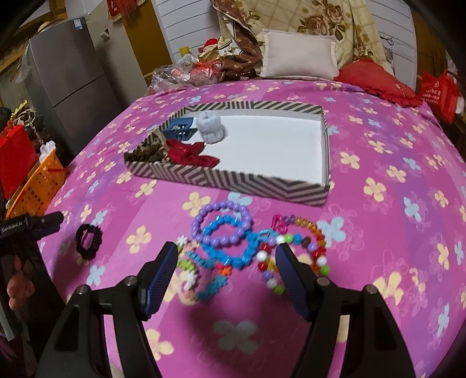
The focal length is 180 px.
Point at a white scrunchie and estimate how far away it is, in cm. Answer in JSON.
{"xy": [210, 128], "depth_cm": 28.9}
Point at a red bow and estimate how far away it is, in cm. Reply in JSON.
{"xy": [189, 153], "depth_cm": 27.3}
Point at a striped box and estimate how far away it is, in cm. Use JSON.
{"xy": [242, 182], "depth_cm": 20.4}
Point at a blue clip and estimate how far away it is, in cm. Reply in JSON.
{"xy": [177, 126], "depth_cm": 36.7}
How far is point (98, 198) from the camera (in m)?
0.303
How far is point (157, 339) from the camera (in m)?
0.126
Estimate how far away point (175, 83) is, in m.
0.796
